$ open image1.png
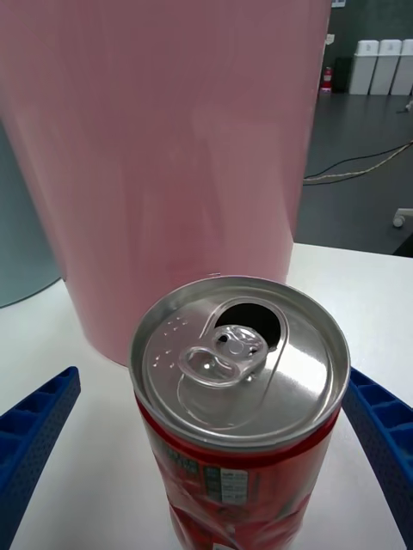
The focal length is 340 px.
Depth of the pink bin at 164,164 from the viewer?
About 12 cm.
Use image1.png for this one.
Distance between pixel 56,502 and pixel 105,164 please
14 cm or so.
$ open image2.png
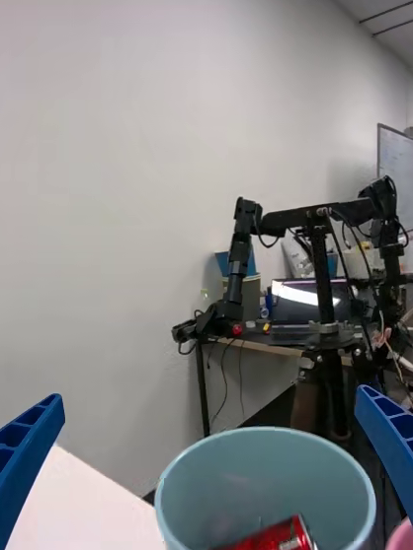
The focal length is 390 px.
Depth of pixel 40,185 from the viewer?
Estimated at 136 cm.
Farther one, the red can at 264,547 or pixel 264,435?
pixel 264,435
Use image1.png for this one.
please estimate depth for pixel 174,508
I'd say 10 cm.
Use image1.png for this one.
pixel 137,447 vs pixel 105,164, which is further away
Pixel 137,447 is the farther one.
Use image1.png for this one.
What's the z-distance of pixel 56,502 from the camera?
15 cm from the camera.
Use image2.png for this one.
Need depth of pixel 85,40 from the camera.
I'd estimate 148 cm.
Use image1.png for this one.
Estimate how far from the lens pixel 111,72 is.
Depth: 10 cm.
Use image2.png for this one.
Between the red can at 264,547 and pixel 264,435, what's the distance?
I get 9 cm.
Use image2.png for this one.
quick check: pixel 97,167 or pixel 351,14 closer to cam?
Pixel 97,167.
